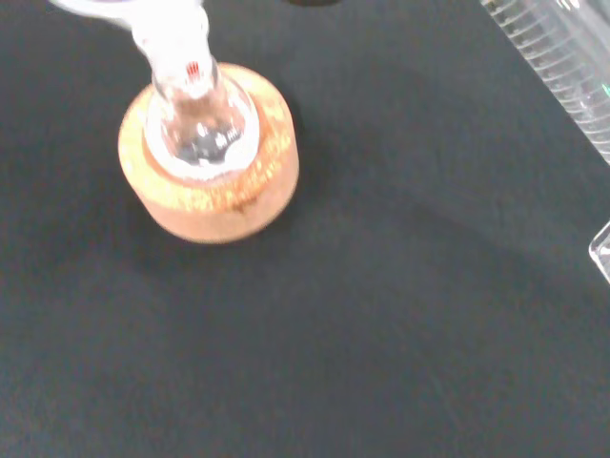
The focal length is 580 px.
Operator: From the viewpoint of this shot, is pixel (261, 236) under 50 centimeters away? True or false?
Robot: True
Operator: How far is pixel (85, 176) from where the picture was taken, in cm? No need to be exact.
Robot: About 30 centimeters
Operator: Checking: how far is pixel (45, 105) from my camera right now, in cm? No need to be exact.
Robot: About 32 centimeters
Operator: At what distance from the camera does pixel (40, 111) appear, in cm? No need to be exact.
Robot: About 32 centimeters
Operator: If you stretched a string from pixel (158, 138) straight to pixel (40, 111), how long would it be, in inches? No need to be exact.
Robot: About 4 inches
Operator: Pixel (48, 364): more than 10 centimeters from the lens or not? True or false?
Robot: True
